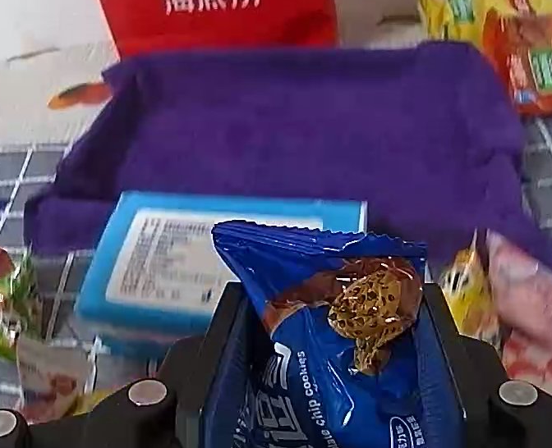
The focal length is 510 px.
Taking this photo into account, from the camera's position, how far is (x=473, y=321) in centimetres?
24.9

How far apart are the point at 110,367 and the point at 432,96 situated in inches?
13.07

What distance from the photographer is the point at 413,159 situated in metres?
0.378

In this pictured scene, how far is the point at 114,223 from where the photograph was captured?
300mm

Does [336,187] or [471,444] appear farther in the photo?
[336,187]

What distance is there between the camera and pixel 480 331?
0.251 m

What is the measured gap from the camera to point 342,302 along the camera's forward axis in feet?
0.342

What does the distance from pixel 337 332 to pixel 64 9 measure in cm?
61.4

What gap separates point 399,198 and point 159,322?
0.621 feet

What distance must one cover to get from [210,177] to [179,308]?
0.524 ft

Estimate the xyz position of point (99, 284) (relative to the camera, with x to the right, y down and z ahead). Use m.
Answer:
(-0.100, 0.036, 0.274)

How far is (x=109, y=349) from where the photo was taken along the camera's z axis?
11.77 inches

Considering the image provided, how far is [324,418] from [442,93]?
366 mm

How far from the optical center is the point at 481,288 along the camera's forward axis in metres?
0.249

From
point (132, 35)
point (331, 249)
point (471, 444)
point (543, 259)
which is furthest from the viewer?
point (132, 35)

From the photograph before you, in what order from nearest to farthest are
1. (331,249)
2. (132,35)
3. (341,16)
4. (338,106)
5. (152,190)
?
1. (331,249)
2. (152,190)
3. (338,106)
4. (132,35)
5. (341,16)

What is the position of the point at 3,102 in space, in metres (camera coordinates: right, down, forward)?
(-0.329, -0.133, 0.528)

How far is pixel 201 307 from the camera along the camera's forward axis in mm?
256

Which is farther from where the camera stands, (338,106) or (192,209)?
(338,106)

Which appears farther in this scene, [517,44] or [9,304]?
[517,44]

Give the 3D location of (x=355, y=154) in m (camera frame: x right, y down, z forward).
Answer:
(0.062, -0.054, 0.390)

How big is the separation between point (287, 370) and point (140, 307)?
6.86 inches

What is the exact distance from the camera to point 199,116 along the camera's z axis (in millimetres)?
450
